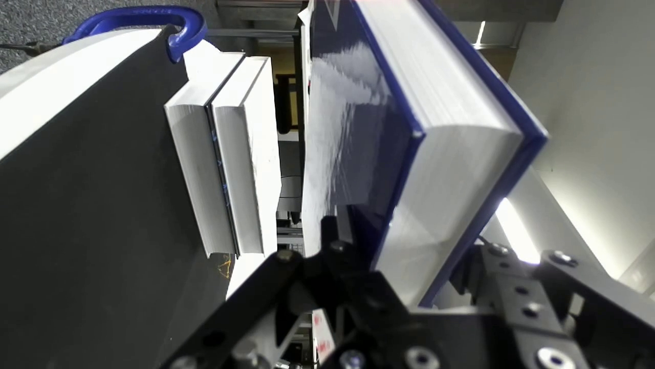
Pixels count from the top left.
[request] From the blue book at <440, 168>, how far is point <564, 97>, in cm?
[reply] approximately 301.4 cm
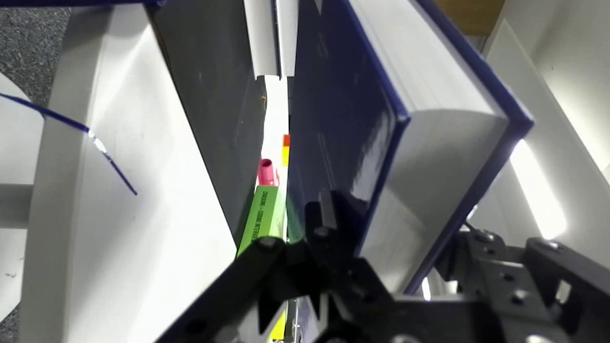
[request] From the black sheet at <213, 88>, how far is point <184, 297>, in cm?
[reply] approximately 21.9 cm
